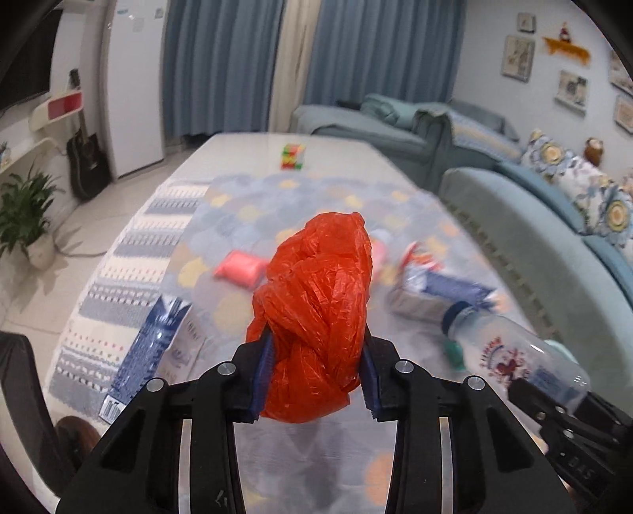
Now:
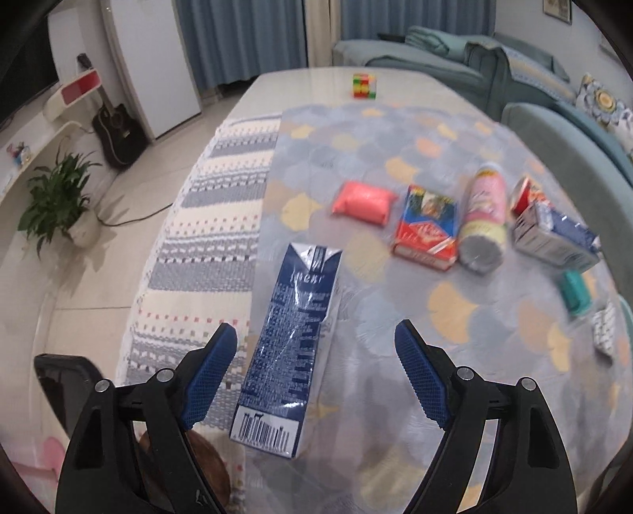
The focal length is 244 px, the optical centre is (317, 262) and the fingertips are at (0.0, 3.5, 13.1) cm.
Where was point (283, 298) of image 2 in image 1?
[146, 331]
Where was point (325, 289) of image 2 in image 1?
[173, 329]
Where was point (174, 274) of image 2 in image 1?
[97, 308]
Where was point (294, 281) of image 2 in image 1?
[157, 321]
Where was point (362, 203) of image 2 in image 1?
[237, 269]
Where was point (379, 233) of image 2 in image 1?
[248, 295]
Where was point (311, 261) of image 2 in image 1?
[170, 309]
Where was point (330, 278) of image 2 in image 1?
[178, 322]
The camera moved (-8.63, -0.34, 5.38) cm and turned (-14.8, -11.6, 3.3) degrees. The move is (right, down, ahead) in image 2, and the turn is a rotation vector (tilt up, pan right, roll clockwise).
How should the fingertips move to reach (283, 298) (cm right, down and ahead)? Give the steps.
Same point in image 1: (146, 331)
Lens distortion: too large to triangulate
Depth by eye: about 15.1 cm
Right of the camera = (x - centre x) * depth / focal length = (283 - 317) * 15.1 / 244 = -2.1 cm
Down from the camera = (y - centre y) * depth / focal length = (298 - 262) * 15.1 / 244 = 2.2 cm
From the fingertips = (right, down, depth) - fingertips = (-2.1, 2.2, 15.1) - (0.0, 3.5, 13.1) = (-2.1, -1.3, 2.0) cm
Between the fingers? no
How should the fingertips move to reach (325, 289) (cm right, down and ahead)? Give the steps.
Same point in image 1: (173, 329)
Lens distortion: too large to triangulate
Depth by eye: about 15.3 cm
Right of the camera = (x - centre x) * depth / focal length = (325 - 317) * 15.3 / 244 = 0.5 cm
Down from the camera = (y - centre y) * depth / focal length = (289 - 262) * 15.3 / 244 = 1.7 cm
From the fingertips = (right, down, depth) - fingertips = (0.5, 1.7, 15.3) - (0.0, 3.5, 13.1) = (0.5, -1.8, 2.2) cm
Between the fingers? no
